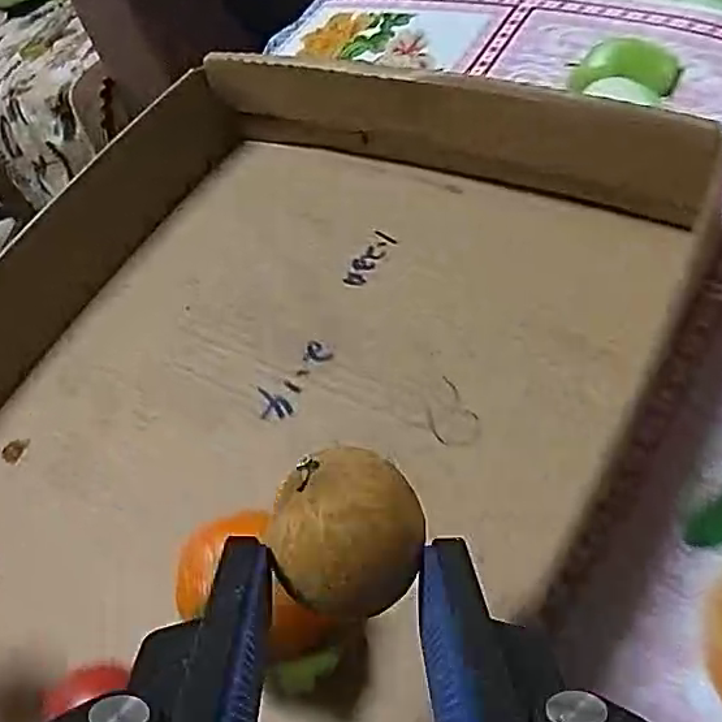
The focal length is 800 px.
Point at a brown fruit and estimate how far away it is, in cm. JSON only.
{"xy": [350, 519], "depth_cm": 11.9}
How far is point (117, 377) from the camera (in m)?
0.255
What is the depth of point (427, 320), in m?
0.224
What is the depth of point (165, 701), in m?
0.082
